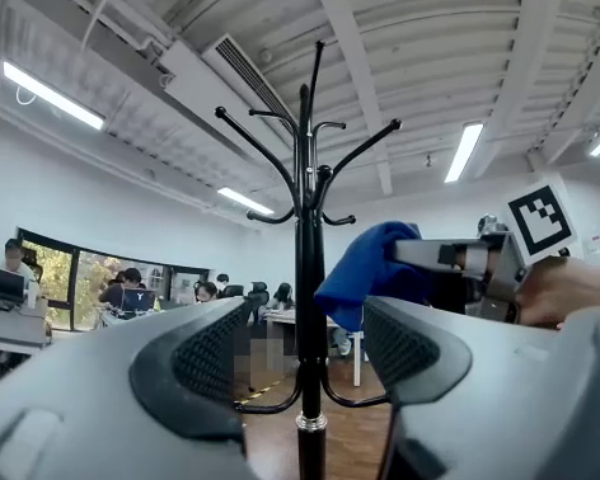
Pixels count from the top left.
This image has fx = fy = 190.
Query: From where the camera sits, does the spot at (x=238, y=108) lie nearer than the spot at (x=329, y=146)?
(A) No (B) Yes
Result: B
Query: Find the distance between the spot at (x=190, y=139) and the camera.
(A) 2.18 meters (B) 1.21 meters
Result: A
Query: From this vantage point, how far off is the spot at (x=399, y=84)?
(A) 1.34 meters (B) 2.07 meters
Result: A
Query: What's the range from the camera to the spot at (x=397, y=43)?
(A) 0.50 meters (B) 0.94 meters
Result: B
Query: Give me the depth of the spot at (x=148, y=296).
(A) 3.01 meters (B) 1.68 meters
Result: B
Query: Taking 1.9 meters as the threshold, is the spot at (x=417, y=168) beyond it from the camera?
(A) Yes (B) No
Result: A
